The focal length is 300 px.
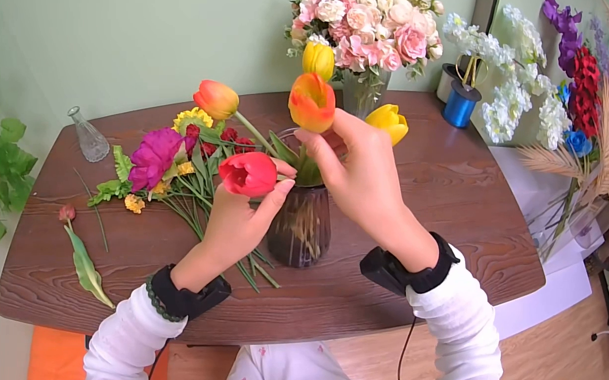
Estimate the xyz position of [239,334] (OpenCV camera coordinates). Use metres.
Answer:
(-0.091, 0.215, 0.408)

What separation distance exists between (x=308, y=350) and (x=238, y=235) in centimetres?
37.5

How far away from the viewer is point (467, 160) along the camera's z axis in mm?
648

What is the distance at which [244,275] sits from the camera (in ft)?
1.50

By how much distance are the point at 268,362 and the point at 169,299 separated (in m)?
0.35

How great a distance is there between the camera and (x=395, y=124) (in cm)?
27.8

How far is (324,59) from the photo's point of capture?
0.33 m

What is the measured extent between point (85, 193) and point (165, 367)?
2.583ft

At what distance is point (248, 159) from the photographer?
0.22 meters

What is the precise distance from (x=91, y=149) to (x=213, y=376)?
93.9cm

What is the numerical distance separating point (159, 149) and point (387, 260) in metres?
0.41

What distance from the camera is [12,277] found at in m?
0.40

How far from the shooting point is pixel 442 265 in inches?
10.18

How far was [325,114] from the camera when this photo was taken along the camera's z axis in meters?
0.21

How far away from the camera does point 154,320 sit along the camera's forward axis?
267 mm

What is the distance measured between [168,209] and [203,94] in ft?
1.08

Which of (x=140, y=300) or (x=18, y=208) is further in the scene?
(x=18, y=208)

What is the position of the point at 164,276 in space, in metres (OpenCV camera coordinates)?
(-0.145, 0.092, 0.286)

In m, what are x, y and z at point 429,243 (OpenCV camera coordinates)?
(0.118, 0.047, 0.264)

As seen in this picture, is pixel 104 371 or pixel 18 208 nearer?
pixel 104 371
